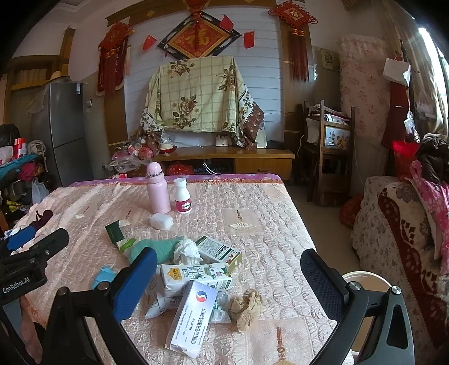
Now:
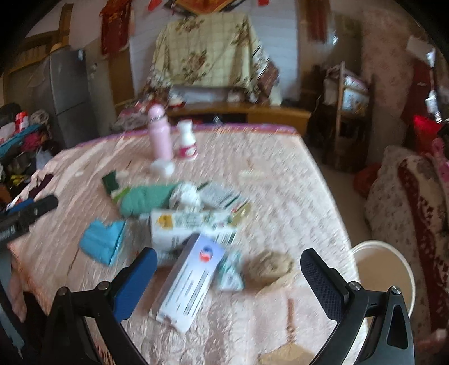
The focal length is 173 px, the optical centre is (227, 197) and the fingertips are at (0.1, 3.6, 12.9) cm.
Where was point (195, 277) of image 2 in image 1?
[195, 315]
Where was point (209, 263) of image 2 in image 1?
[205, 303]
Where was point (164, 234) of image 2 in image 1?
[175, 285]
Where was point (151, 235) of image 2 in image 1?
[165, 286]
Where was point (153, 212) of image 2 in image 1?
[163, 266]
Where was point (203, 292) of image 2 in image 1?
[204, 326]
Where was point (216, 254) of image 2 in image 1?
[210, 295]
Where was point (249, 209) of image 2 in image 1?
[241, 259]
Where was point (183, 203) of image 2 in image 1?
[185, 257]
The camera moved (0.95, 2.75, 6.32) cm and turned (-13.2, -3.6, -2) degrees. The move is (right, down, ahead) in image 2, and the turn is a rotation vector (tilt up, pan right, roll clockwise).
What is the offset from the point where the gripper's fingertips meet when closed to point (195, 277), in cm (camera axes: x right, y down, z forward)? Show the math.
Match in image 1: (195, 315)
Lens distortion: too large to triangulate
Depth: about 17.5 cm
Right of the camera: about -3.5 cm
Down from the camera: about 8.9 cm
From the fingertips = (right, down, depth) - fingertips = (-3.5, 8.9, 17.5) - (0.1, 3.6, 12.9) = (-3.6, 5.3, 4.6) cm
Between the fingers? no
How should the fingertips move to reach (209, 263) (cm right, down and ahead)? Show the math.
Match in image 1: (205, 303)
Lens distortion: too large to triangulate
Depth: about 19.1 cm
Right of the camera: about -2.1 cm
Down from the camera: about 7.6 cm
From the fingertips = (right, down, depth) - fingertips = (-2.1, 7.6, 19.1) - (0.1, 3.6, 12.9) = (-2.2, 4.0, 6.2) cm
Between the fingers? no
